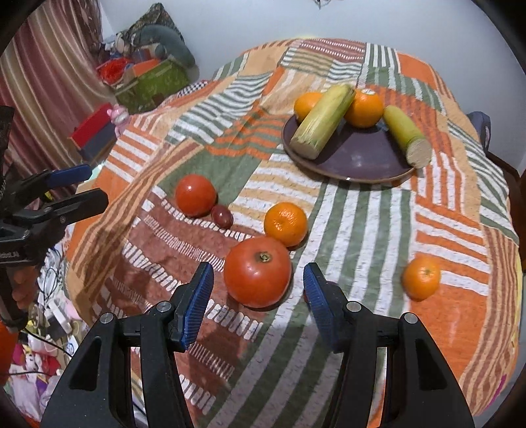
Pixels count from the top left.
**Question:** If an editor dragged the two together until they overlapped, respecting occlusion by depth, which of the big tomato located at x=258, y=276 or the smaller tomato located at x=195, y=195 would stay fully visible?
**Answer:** The big tomato

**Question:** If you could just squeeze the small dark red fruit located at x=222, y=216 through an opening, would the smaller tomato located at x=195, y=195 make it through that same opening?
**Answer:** No

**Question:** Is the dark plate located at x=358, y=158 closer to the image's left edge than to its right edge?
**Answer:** No

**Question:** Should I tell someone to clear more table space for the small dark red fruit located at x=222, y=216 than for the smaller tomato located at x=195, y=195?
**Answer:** No

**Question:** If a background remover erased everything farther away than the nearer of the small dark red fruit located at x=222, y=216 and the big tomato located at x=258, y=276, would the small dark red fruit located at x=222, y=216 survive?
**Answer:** No

